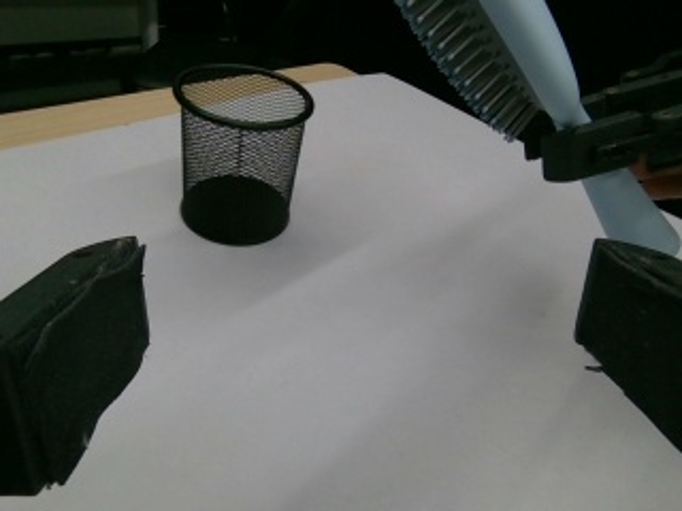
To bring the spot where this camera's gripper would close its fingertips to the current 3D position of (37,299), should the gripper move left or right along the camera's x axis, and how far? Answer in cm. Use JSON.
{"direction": "left", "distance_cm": 5.2}

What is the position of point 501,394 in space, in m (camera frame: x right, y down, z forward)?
(0.098, 0.085, 0.282)

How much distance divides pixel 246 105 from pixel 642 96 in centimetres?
24.8

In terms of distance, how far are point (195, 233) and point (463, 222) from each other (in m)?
0.23

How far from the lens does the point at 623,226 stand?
0.753 feet

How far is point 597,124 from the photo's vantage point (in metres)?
0.20

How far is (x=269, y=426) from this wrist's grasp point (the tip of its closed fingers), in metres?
0.16

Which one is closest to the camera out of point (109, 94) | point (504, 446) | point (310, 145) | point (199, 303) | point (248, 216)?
point (504, 446)

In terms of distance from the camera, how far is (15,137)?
0.41m

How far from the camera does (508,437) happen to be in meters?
0.26

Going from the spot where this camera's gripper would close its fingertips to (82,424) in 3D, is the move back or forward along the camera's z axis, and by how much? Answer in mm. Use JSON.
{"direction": "back", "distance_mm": 41}

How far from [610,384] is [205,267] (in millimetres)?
282

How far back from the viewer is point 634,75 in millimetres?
235

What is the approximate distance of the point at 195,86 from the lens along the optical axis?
1.018 ft

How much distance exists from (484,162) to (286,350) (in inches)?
13.97

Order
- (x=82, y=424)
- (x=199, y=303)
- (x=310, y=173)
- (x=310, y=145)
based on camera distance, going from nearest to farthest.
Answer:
(x=82, y=424), (x=199, y=303), (x=310, y=173), (x=310, y=145)

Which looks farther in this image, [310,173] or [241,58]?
[241,58]

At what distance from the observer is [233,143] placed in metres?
0.28

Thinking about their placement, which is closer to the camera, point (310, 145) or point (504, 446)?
point (504, 446)

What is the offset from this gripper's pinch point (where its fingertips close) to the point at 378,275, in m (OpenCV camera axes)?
(0.019, 0.013, 0.229)

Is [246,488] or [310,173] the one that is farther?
[310,173]

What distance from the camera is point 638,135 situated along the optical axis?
20.0cm

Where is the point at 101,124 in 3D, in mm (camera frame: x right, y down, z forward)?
(-237, -130, 451)

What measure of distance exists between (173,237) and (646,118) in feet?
0.93

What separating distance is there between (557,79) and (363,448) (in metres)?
0.19

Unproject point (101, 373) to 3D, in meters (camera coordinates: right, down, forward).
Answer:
(-0.039, 0.019, 0.075)

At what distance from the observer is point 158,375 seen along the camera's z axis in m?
0.24
